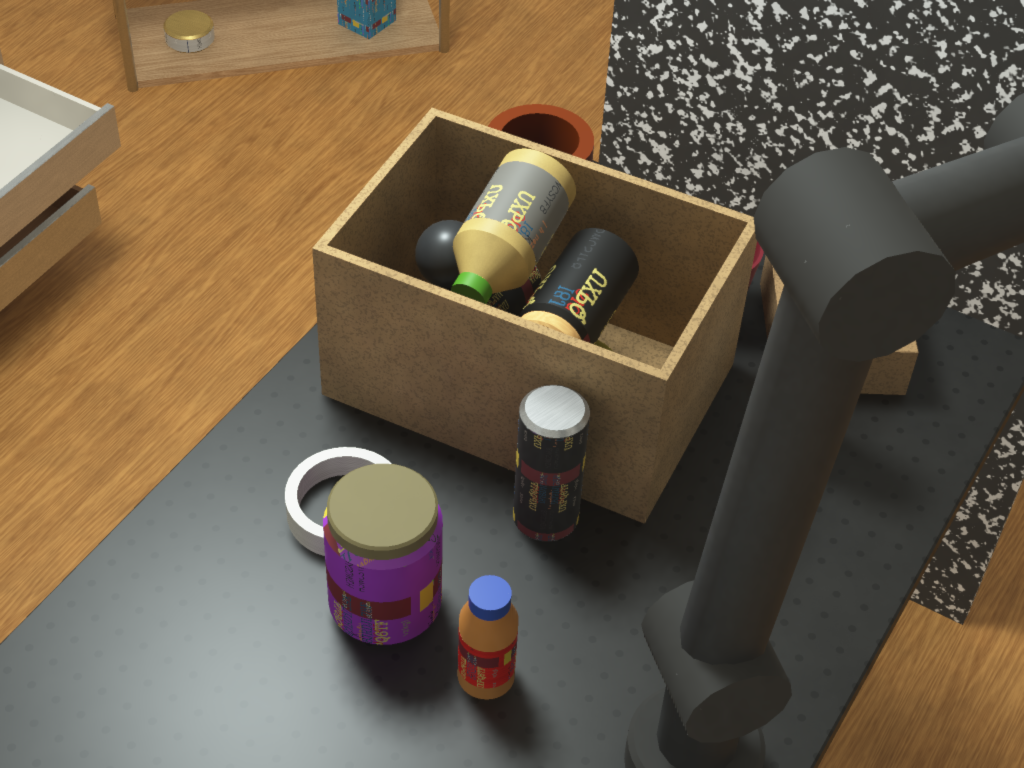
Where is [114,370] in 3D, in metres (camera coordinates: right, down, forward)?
(-0.569, -0.019, 2.426)

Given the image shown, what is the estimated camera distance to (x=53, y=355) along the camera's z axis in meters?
2.442

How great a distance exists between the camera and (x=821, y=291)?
2.705ft

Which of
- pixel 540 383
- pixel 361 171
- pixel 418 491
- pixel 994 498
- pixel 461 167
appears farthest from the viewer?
pixel 361 171

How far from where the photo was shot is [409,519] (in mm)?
1209

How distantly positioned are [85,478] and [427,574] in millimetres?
1176

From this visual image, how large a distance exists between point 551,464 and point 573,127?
1.546 ft

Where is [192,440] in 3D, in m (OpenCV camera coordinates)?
(-0.442, 0.078, 2.343)

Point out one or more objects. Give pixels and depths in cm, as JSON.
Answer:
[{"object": "jar", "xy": [383, 553], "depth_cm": 119.5}]

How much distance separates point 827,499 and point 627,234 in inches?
10.90

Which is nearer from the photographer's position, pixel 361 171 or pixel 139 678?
pixel 139 678

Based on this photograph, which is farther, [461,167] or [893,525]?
[461,167]

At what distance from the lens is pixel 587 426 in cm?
127.0

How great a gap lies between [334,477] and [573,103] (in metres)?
1.614

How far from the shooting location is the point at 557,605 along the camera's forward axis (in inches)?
51.56

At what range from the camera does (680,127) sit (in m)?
1.903

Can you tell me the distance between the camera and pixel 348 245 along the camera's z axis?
1366mm

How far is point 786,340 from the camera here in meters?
0.887
